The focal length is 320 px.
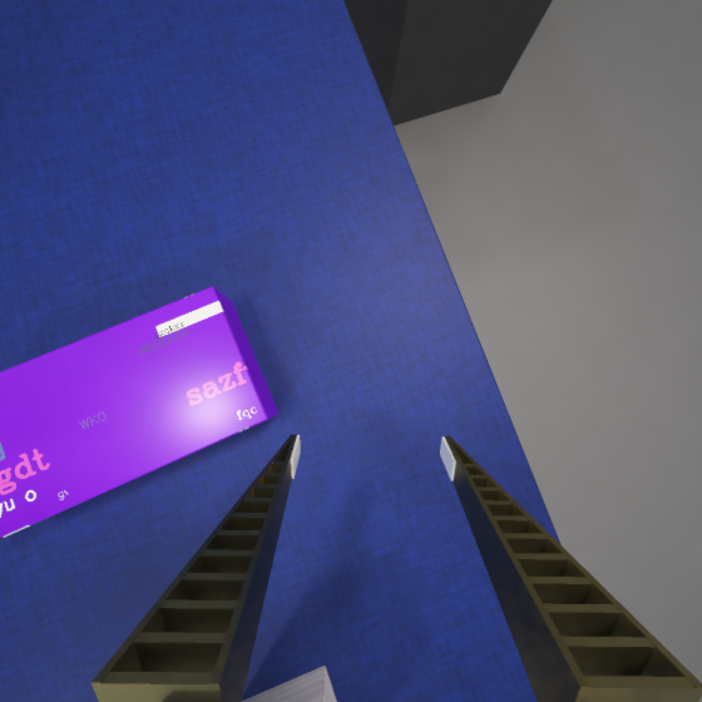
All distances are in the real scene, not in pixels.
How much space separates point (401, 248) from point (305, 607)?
25.7cm

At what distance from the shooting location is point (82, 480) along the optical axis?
179mm

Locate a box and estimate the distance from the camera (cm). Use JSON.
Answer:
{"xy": [124, 405], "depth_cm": 18.4}

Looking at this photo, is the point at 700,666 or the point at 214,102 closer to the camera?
the point at 214,102

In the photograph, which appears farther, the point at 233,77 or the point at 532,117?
the point at 532,117

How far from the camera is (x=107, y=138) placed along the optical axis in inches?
9.40

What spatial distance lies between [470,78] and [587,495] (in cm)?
156.0

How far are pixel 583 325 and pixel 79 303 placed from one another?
1450mm

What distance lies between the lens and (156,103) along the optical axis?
0.799ft

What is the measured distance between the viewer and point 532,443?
1148 mm

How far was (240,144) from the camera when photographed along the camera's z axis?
0.797ft

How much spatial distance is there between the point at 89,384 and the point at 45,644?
0.569 ft

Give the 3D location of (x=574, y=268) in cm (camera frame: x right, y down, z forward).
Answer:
(86.0, -31.6, 122.5)

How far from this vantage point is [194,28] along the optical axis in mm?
251

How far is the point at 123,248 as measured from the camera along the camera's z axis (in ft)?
0.757

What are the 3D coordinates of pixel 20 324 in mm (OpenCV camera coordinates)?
(-230, -19, 222)

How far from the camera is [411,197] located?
0.802ft

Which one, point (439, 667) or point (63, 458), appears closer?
point (63, 458)
